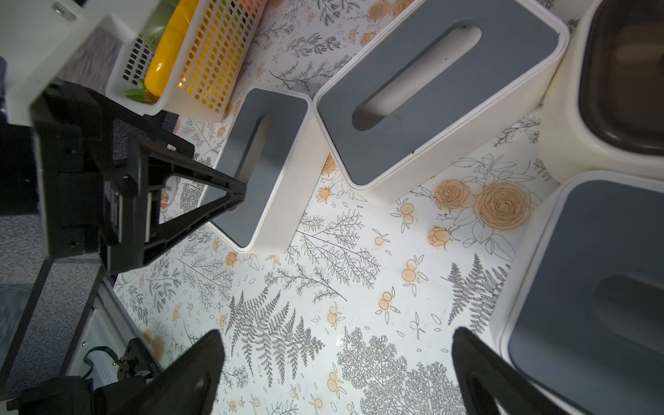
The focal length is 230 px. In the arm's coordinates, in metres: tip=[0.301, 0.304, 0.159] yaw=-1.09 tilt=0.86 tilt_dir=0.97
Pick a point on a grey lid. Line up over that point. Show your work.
Grey lid: at (586, 340)
Spot straight below the gripper: (411, 307)
Gap right in the image ≈ 0.101 m
Gap up in the image ≈ -0.004 m
Image right, in the arm's axes = (cos(yaw), sin(yaw)) = (cos(-1.09), sin(-1.09)) = (0.462, -0.887)
Image up, in the arm's axes = (-sin(yaw), cos(yaw)) = (0.887, 0.462)
Move = gap right × image right + gap up × image up = 0.101 × (0.462, -0.887) + (-0.004) × (0.887, 0.462) = (0.043, -0.091) m
Goal = tip + move = (0.301, 0.304) + (0.043, -0.091) = (0.344, 0.213) m
Length of the move = √(0.043² + (-0.091)²) = 0.101 m
Lined up before moving (within 0.02 m)? 0.101 ≥ 0.02, so no
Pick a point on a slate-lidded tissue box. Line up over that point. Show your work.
Slate-lidded tissue box: at (275, 123)
Spot straight below the gripper: (411, 307)
Gap right in the image ≈ -0.127 m
Gap up in the image ≈ 0.187 m
Image right, in the arm's axes = (cos(yaw), sin(yaw)) = (cos(-1.09), sin(-1.09)) = (0.462, -0.887)
Image up, in the arm's axes = (-sin(yaw), cos(yaw)) = (0.887, 0.462)
Move = gap right × image right + gap up × image up = -0.127 × (0.462, -0.887) + 0.187 × (0.887, 0.462) = (0.107, 0.199) m
Goal = tip + move = (0.301, 0.304) + (0.107, 0.199) = (0.408, 0.503) m
Length of the move = √(0.107² + 0.199²) = 0.226 m
Lined up before moving (within 0.02 m)? 0.226 ≥ 0.02, so no
